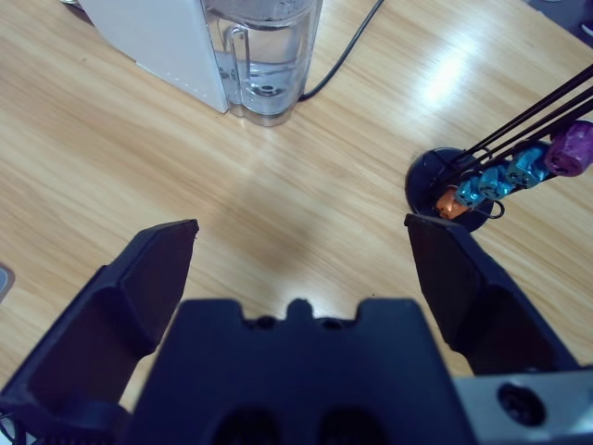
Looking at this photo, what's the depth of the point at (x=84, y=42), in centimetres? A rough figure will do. 33 cm
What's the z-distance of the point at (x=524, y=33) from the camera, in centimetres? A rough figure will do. 40 cm
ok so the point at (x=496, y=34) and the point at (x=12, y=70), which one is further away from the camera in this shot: the point at (x=496, y=34)
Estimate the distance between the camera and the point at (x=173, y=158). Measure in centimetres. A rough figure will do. 32 cm
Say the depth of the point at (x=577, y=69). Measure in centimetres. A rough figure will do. 39 cm
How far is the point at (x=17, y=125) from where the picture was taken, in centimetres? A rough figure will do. 30 cm
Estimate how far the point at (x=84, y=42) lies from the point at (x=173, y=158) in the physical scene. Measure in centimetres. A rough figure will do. 19 cm
